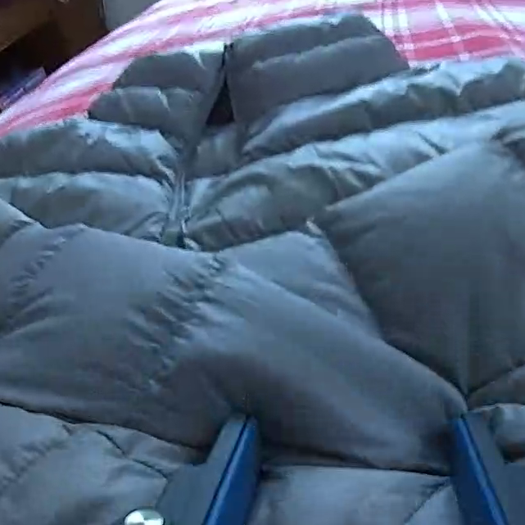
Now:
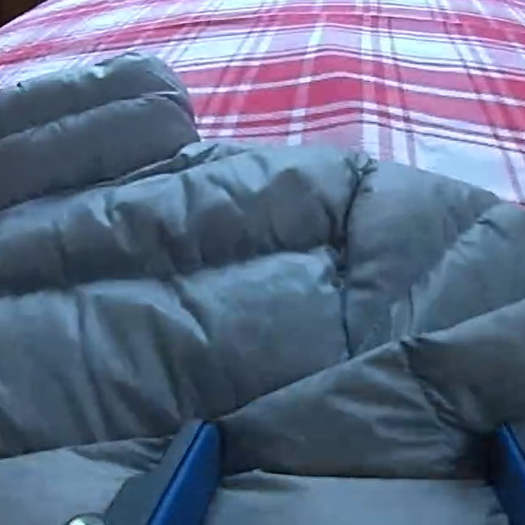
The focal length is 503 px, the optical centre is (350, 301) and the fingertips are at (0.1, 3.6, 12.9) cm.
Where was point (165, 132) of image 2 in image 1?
[391, 59]
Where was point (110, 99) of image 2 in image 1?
[346, 37]
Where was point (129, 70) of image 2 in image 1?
[352, 20]
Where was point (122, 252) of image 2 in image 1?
[417, 106]
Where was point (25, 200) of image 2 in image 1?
[301, 98]
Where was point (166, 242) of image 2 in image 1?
[448, 100]
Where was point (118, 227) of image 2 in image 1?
[409, 93]
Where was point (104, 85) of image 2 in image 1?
[338, 28]
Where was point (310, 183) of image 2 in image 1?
[524, 71]
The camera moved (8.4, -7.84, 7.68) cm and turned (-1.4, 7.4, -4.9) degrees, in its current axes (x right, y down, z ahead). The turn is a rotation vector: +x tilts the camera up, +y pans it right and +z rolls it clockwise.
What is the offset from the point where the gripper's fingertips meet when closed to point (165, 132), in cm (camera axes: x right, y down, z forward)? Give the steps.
In image 1: (391, 59)
Lens distortion: too large to triangulate
Depth ≈ 20.1 cm
Right of the camera ≈ -8.1 cm
Down from the camera ≈ -7.4 cm
Offset = (right, down, depth) − fingertips = (-8.1, -7.4, 20.1) − (0.1, 3.6, 12.9) = (-8.2, -11.0, 7.2) cm
Is that point where the fingertips would close? no
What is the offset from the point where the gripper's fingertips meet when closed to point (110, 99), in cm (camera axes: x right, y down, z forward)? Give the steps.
In image 1: (346, 37)
Lens distortion: too large to triangulate
Depth ≈ 19.8 cm
Right of the camera ≈ -11.0 cm
Down from the camera ≈ -9.2 cm
Offset = (right, down, depth) − fingertips = (-11.0, -9.2, 19.8) − (0.1, 3.6, 12.9) = (-11.1, -12.8, 6.9) cm
Is that point where the fingertips would close? no
